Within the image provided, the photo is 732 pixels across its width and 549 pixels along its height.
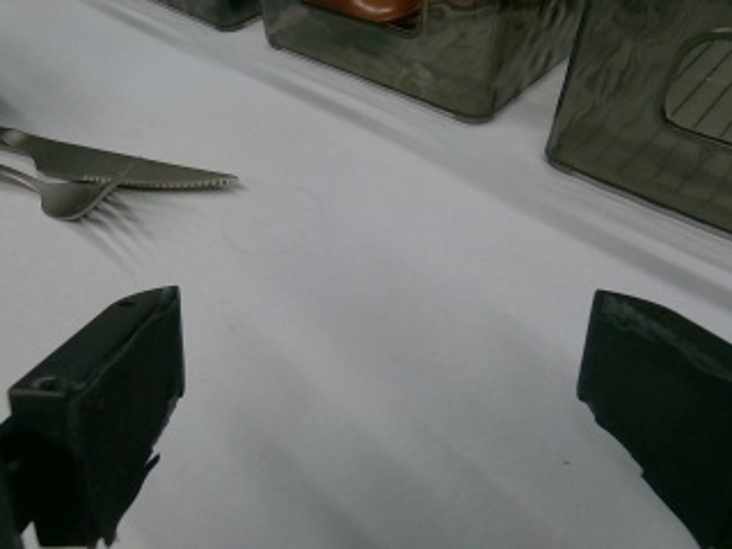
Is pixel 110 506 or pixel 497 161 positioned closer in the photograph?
pixel 110 506

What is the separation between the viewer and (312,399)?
141 mm

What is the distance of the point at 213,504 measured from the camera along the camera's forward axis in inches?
4.81

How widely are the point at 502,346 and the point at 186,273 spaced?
10.9 centimetres

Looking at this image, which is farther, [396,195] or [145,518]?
[396,195]

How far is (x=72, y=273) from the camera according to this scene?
0.176 metres

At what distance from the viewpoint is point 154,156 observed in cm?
22.2

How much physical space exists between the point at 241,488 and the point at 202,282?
2.91 inches

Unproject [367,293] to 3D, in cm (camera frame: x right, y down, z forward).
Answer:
(0.0, 0.6, 16.5)

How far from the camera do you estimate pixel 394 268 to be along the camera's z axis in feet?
0.564

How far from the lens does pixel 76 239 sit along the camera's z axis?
188 mm

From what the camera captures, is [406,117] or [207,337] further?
[406,117]

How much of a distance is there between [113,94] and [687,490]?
293mm

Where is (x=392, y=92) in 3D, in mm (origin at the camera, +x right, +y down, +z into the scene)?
(13, -90, 247)

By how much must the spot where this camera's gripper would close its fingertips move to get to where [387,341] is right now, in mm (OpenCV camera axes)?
(6, 14, 40)

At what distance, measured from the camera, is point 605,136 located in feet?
0.601

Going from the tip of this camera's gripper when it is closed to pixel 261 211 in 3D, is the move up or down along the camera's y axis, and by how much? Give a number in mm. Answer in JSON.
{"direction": "up", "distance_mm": 31}

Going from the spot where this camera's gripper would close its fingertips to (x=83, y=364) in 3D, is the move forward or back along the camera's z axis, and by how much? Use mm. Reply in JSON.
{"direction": "back", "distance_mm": 52}

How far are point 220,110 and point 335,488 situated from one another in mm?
192

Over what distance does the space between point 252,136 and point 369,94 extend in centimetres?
6.2

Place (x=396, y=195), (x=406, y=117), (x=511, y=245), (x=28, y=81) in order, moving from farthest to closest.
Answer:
1. (x=28, y=81)
2. (x=406, y=117)
3. (x=396, y=195)
4. (x=511, y=245)

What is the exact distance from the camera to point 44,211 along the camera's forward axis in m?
0.198

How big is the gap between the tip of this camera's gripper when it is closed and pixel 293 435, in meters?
0.047

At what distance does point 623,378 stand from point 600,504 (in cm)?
5.2

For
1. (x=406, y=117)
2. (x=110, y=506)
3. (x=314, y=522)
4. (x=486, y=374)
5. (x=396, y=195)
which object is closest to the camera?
(x=110, y=506)

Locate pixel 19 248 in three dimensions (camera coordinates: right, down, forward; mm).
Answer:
(-137, -10, 186)

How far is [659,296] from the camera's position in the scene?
16.0 cm
